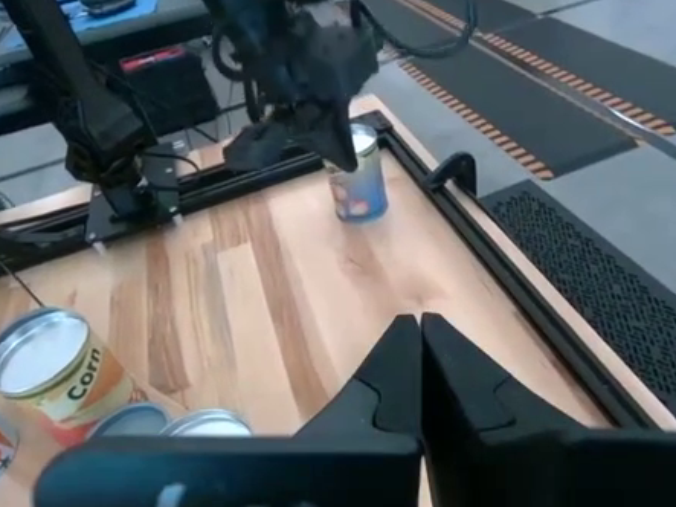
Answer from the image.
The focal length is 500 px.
How far is the surface at (273, 122) located from the floor vent at (634, 306)? Answer in a sentence.
=> It's about 0.660 m.
Guess how far the surface at (545, 60) is from the lens. Tell me briefly.
=> Estimated at 2.736 m.
Which is farther from the spot the photo was taken from, the floor vent at (634, 306) or the surface at (356, 141)? Tell me briefly.
=> The floor vent at (634, 306), I'd say.
The surface at (568, 29) to the surface at (545, 60), how far? Answer in a sentence.
=> I get 0.480 m.
What's the range from the camera to the surface at (273, 122)? Tell me briefly.
=> 0.405 m.
What's the depth to the surface at (218, 293)? Tell me briefly.
=> About 0.571 m from the camera.
Say the depth of the surface at (568, 29). Tell me briefly.
=> 3.002 m or so.
